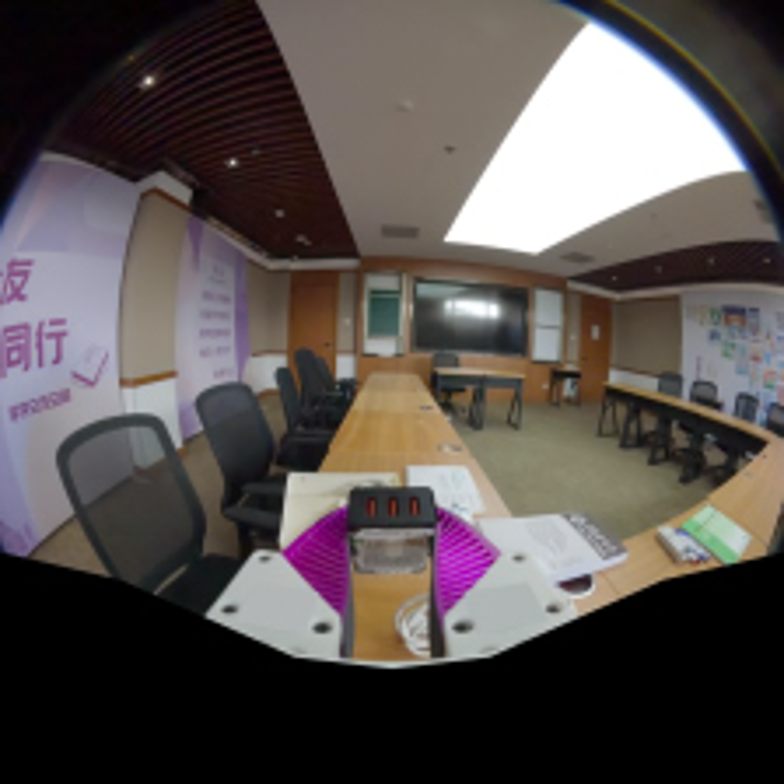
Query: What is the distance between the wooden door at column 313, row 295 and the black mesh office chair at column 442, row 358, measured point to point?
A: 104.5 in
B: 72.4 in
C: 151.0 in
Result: A
